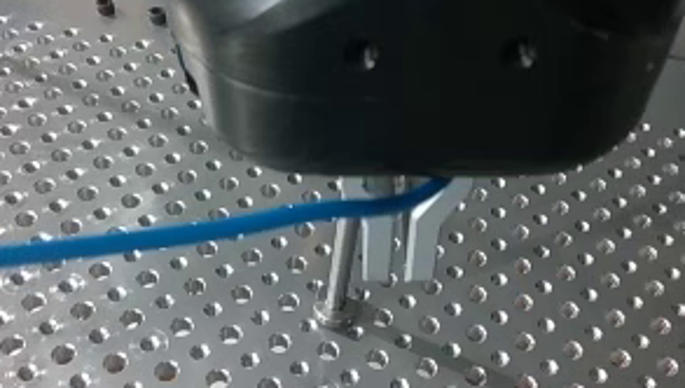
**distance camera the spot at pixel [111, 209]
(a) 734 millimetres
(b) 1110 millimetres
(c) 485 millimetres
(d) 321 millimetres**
d

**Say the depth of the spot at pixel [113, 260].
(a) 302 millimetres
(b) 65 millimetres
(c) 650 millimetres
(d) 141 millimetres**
a

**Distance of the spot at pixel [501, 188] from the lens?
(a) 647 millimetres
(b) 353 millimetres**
b

